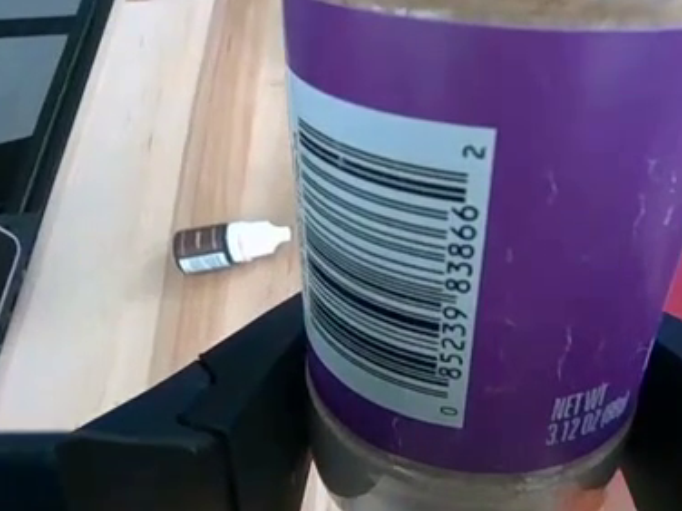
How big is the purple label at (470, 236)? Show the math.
Real size ≈ 4.1 cm
Endpoints: (304, 227), (680, 249)
Size in pixels = sqrt((680 - 304)^2 + (249 - 227)^2) = 377 px
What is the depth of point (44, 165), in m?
0.295
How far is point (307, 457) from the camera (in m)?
0.090
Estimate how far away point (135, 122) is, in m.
0.306
